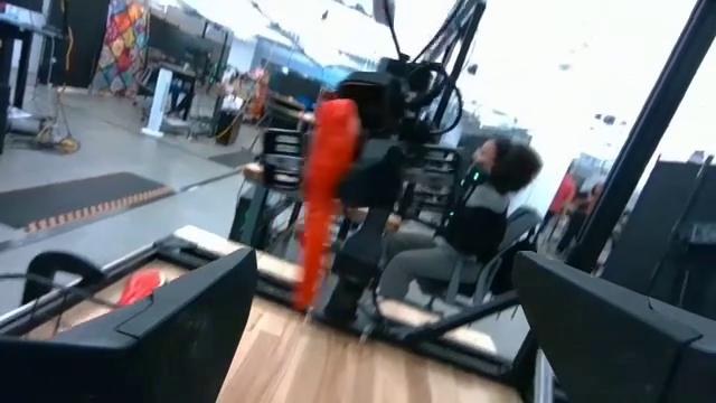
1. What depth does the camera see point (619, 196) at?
approx. 595 mm
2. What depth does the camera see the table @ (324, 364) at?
approx. 574 mm
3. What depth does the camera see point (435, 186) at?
approx. 346 mm
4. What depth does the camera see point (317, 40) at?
approx. 5288 mm
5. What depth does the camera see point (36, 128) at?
approx. 3419 mm
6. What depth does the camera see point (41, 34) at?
approx. 3491 mm
